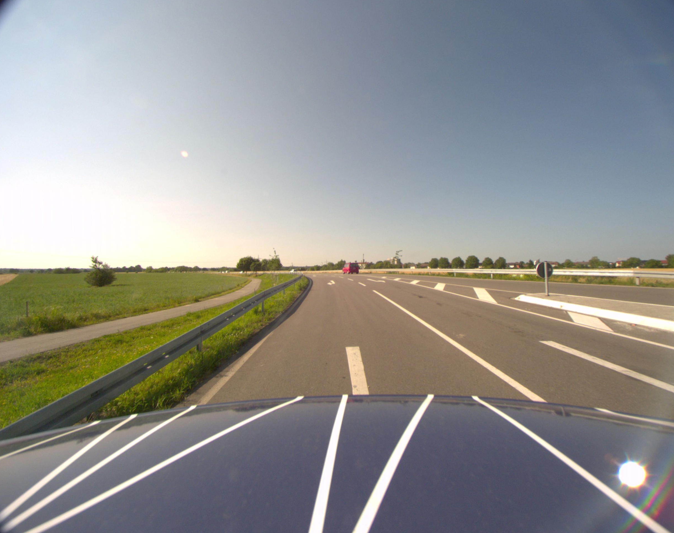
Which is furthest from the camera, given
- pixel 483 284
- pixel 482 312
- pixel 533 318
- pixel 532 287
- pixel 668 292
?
pixel 483 284

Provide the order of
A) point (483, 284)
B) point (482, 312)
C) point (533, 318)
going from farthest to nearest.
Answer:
point (483, 284) → point (482, 312) → point (533, 318)

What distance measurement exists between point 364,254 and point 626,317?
179ft

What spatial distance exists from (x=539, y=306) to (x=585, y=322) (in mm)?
2131

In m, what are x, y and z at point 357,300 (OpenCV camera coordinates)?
(0.97, 1.55, 11.70)

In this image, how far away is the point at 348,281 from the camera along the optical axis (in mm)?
23120

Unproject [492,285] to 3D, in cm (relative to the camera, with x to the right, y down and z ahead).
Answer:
(986, 116, 1557)

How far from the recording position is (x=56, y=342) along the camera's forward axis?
29.9ft

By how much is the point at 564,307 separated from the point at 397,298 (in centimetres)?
587

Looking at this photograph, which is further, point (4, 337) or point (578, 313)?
point (4, 337)

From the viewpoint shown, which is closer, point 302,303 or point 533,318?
point 533,318

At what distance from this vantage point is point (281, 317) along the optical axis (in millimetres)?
8491

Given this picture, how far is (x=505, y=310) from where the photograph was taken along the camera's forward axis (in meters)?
7.96

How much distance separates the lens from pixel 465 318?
23.6ft

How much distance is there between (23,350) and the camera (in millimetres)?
8210

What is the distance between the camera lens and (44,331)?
34.8 ft

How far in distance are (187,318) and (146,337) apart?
13.3ft

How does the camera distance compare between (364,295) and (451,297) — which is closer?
(451,297)

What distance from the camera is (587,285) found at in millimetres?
13481

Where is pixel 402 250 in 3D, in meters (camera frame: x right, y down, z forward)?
(11.89, -2.95, 45.06)

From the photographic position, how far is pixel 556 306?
302 inches

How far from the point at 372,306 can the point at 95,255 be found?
70741mm

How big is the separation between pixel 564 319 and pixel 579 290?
760 cm
